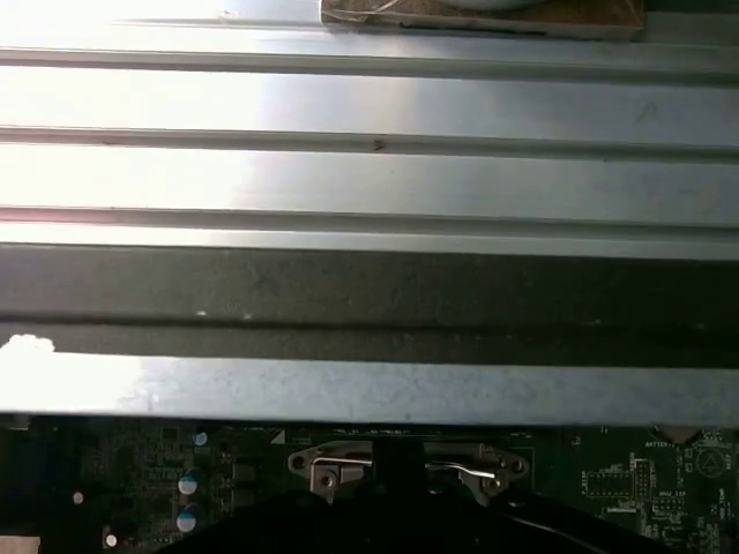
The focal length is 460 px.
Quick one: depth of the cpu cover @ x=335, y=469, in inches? 7.5 in.
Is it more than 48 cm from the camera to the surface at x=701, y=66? Nope.
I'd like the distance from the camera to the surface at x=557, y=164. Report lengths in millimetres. 227 mm.
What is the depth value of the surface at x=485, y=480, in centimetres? 19.1 cm.
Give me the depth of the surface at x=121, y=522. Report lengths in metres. 0.190 m.
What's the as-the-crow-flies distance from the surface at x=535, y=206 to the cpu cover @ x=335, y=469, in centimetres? 15.4 cm.
